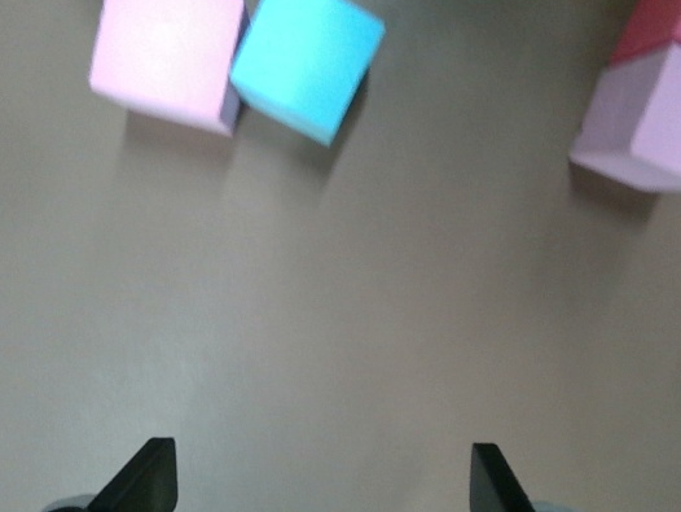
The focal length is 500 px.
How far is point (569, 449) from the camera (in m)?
0.36
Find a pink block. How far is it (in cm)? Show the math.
Location: (172, 26)
Opposite edges: (98, 27), (231, 60)
Span in the image = √((231 − 98)² + (60 − 27)²) = 137 px
Real span ≈ 6.4 cm
Distance from the camera = focal length × real span ÷ span in the image = 500 × 6.4 ÷ 137 = 23.4 cm
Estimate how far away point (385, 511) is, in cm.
35.9
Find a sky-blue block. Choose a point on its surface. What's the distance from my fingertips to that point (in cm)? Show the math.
Where the fingertips would meet: pixel (324, 469), depth ≈ 16.4 cm
Sky-blue block: pixel (307, 49), depth ≈ 24.7 cm
Forward = object depth − fingertip depth = 24.7 − 16.4 = 8.3 cm
Right of the fingertips ≈ -1.4 cm
Down from the fingertips ≈ -17.5 cm
Total distance = √(forward² + right² + down²) = √(8.3² + (-1.4)² + (-17.5)²) = 19.4 cm
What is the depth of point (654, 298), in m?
0.35
